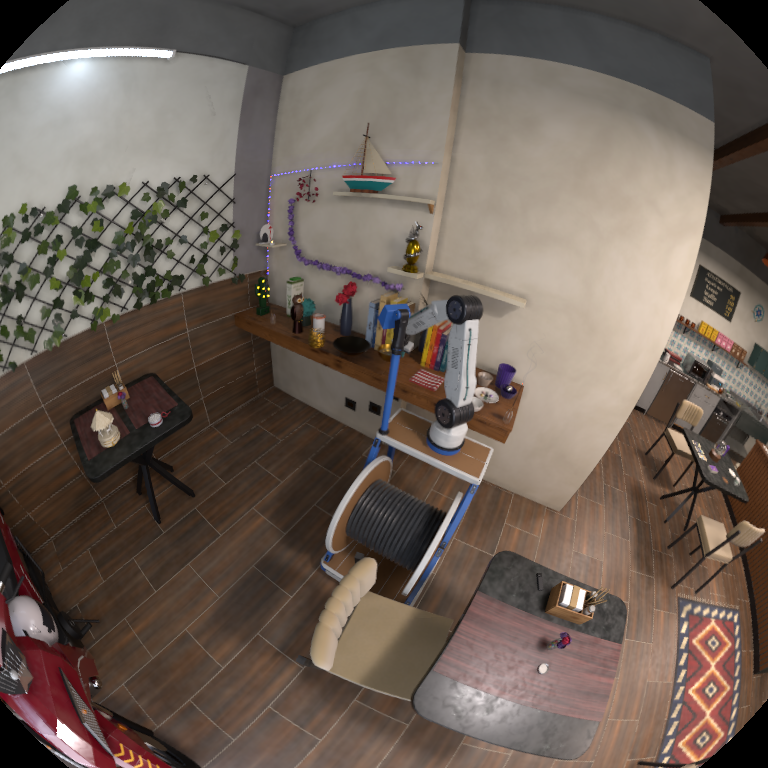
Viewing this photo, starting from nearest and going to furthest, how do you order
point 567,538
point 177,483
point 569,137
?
point 569,137 < point 177,483 < point 567,538

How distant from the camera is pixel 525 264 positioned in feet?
4.72

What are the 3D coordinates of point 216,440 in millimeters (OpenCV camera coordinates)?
(-1399, 472, 2203)

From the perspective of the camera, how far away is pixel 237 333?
2.28m

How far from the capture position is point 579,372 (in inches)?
59.86

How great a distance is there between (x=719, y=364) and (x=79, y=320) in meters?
7.51

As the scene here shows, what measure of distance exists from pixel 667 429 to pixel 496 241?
3023mm

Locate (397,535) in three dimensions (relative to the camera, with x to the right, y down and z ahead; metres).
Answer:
(0.058, 0.649, 1.170)

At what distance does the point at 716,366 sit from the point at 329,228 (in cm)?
564.1

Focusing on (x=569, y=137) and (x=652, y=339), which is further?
(x=652, y=339)

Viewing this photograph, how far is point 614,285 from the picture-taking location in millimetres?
1212

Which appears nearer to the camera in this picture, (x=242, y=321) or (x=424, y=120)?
(x=424, y=120)

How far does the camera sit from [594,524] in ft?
6.07

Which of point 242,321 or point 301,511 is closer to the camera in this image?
point 301,511

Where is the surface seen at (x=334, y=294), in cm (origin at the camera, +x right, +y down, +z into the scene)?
(-35.3, -63.8, 205.2)

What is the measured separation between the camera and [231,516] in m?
1.67

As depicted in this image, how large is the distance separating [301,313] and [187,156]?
138.3cm

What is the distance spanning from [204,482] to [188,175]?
6.992 ft

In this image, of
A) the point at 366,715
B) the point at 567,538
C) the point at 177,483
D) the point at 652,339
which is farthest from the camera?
the point at 567,538

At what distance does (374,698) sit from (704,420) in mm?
5462

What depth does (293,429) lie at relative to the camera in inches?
97.01

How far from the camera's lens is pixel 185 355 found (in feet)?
6.20

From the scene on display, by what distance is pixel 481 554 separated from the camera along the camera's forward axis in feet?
5.49
